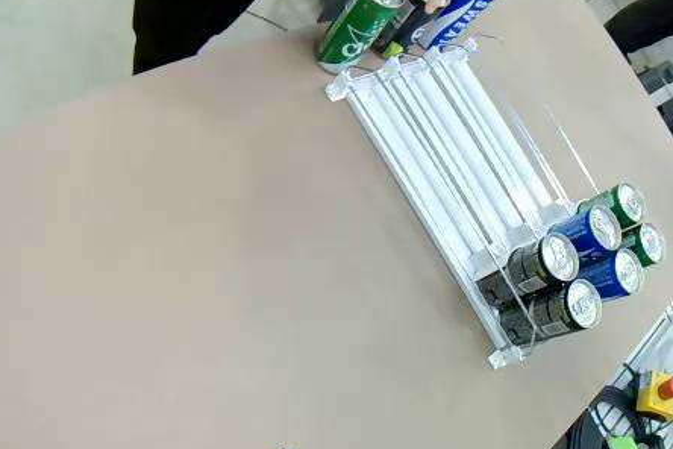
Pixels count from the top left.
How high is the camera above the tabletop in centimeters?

49.1 centimetres

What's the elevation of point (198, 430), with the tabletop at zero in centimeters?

0.0 centimetres

